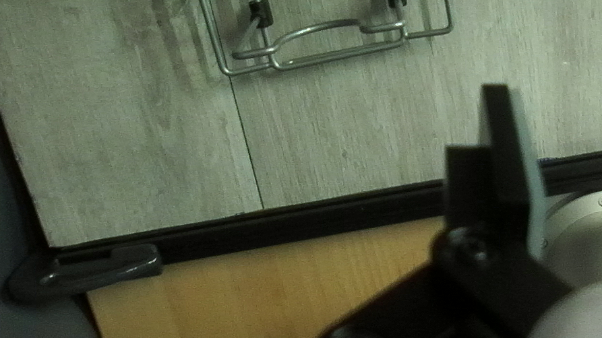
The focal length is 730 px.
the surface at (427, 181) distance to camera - 53 cm
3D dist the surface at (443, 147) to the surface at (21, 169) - 30 cm
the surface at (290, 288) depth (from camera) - 57 cm
